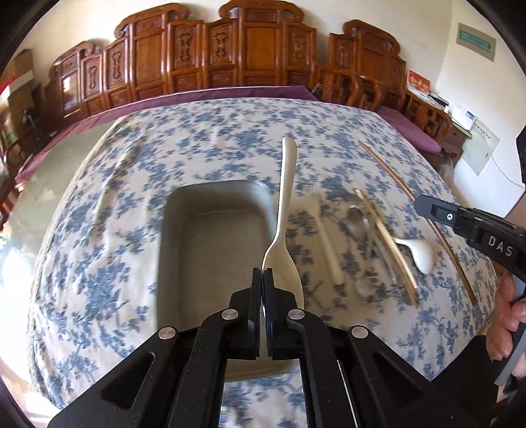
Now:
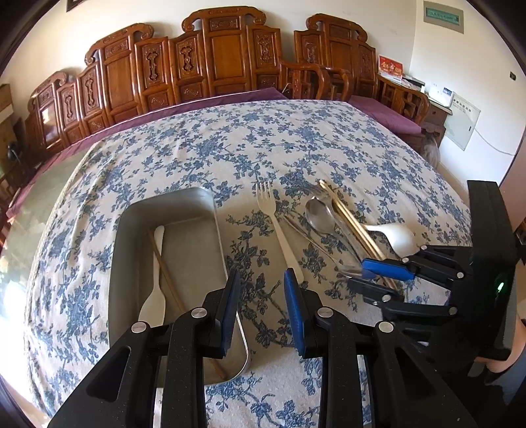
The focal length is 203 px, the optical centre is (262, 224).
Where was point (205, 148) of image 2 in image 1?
[245, 139]
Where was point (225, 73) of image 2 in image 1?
[257, 65]
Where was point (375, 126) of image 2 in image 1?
[402, 142]
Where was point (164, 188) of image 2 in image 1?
[205, 174]
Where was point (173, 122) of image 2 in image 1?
[207, 107]
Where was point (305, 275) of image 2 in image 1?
[344, 277]
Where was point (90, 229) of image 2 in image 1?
[118, 206]
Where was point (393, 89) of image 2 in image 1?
[419, 104]
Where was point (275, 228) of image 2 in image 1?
[319, 230]
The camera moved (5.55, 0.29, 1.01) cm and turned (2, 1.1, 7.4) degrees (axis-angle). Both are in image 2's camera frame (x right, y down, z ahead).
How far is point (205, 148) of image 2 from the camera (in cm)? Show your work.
Match in image 1: (245, 139)
Lens distortion: too large to triangulate
Estimated depth ≈ 39.5 cm
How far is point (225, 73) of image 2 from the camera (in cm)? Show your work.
Match in image 1: (257, 65)
Lens distortion: too large to triangulate
Estimated depth ≈ 97.5 cm
